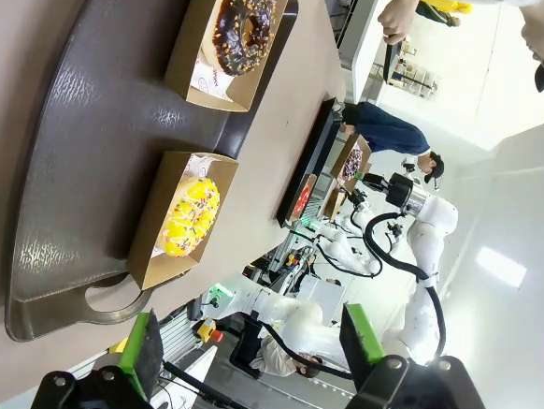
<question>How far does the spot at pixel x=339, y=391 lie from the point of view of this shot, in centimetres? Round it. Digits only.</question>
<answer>414</answer>
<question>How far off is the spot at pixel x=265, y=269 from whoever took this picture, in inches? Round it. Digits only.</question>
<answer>109</answer>
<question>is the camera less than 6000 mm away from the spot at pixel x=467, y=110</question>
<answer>yes</answer>
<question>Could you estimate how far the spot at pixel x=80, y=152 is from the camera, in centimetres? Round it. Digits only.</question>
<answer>22</answer>
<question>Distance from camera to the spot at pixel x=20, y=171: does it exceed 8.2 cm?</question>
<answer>yes</answer>
